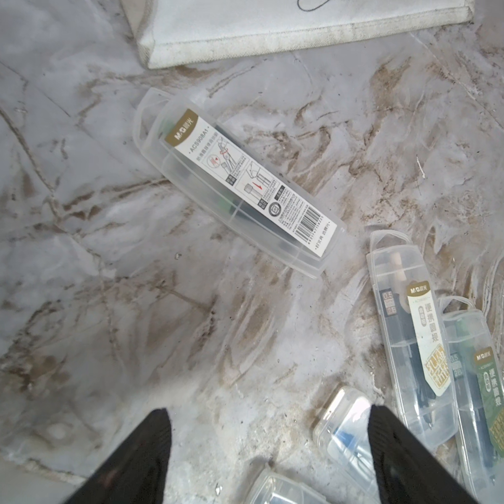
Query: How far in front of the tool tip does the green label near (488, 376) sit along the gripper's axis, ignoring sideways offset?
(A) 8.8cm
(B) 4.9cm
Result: (A) 8.8cm
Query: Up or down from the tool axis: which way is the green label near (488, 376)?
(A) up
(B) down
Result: (B) down
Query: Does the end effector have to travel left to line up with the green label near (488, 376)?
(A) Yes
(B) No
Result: (B) No
